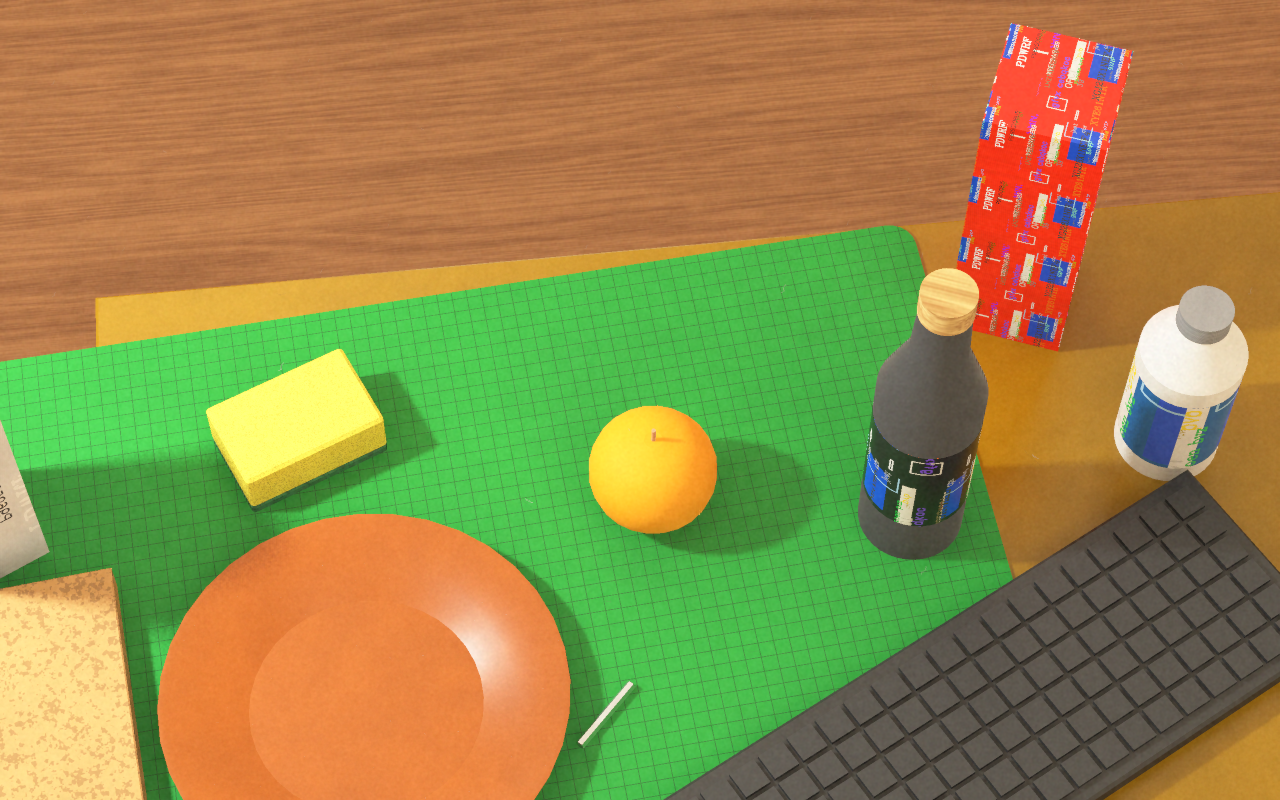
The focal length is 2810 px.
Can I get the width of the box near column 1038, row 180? Roughly 0.07 meters.
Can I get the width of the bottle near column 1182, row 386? Roughly 0.06 meters.
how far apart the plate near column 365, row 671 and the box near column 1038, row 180 Roughly 0.46 meters.
